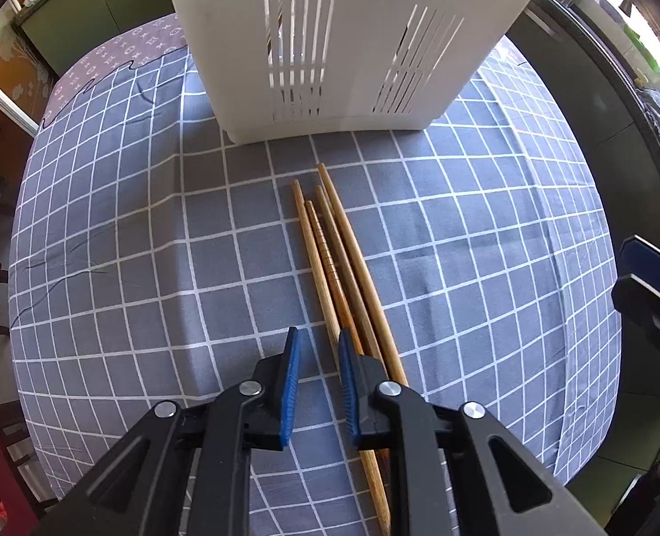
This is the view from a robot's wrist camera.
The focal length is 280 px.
### Order the white slotted utensil holder near <343, 52> and pixel <510, 248> by distance to the camera: which is closest?
the white slotted utensil holder near <343, 52>

### Order pixel <521, 370> and pixel <422, 428> by distance to the camera: which is closest?
pixel <422, 428>

### Order pixel <532, 240> and pixel <395, 56> by distance to the camera: which is closest?
pixel <395, 56>

### How much distance separates the camera from pixel <340, 232>?
about 5.7 inches

### Find the distance between pixel <422, 428> and pixel <395, 56>.
about 5.4 inches

